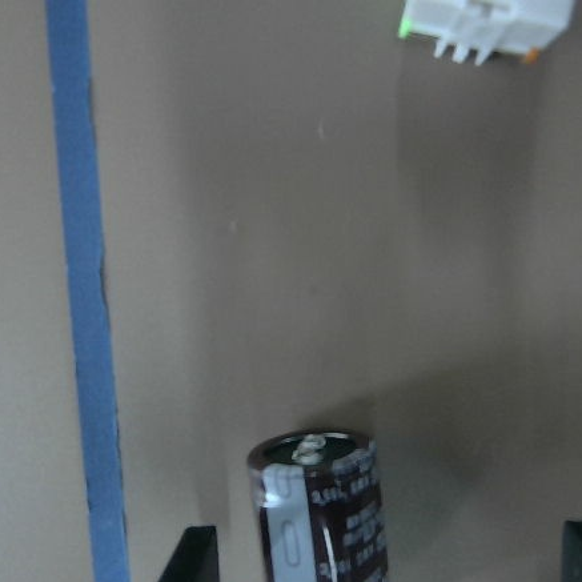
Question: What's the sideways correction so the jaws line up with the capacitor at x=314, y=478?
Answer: 17 mm to the left

